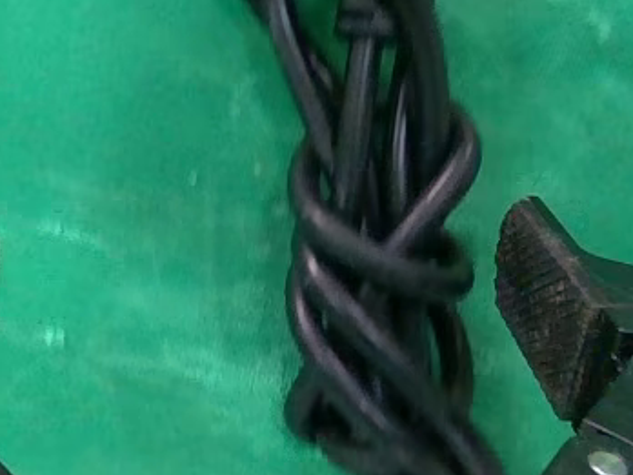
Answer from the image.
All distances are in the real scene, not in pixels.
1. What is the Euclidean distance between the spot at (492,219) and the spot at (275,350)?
5.6 centimeters
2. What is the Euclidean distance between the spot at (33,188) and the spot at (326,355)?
7.3 centimeters
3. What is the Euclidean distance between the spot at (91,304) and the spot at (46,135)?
3.9 centimeters
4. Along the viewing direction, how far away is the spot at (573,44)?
17.8 centimeters
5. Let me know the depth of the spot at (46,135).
16.7 centimeters
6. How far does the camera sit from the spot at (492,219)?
18.3 centimeters
